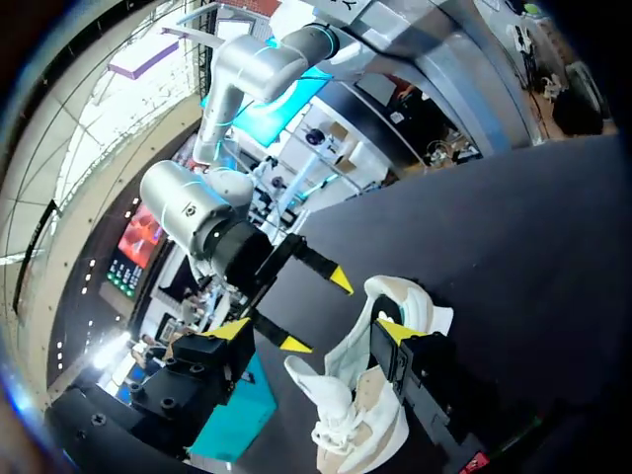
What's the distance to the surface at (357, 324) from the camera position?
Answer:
243 millimeters
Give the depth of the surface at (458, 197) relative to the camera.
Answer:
313 millimeters
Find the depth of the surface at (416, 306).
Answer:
193 millimeters
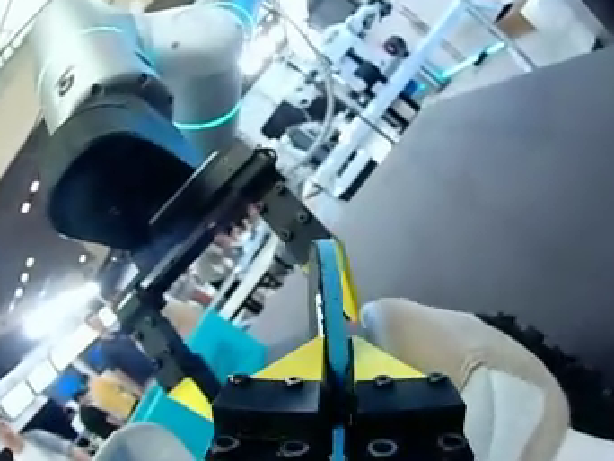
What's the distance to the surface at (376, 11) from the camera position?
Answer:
2524 millimeters
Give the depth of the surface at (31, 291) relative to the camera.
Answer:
5808 millimeters
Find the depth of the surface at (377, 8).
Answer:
2490 millimeters
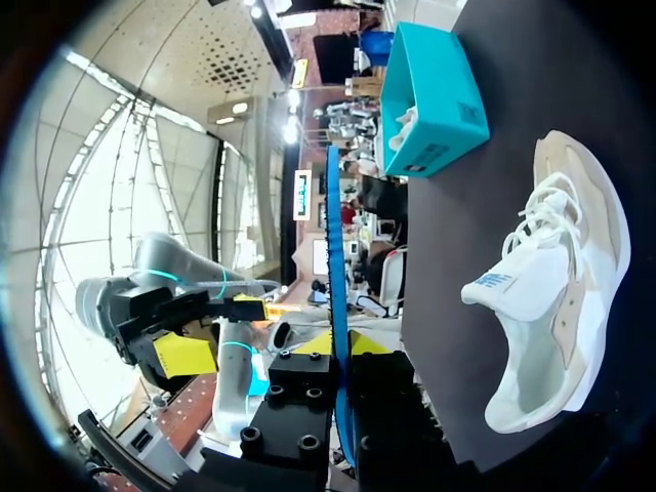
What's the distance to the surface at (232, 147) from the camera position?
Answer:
5571 millimeters
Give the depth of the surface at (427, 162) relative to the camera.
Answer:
462 millimeters
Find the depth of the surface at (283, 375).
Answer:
70 millimeters
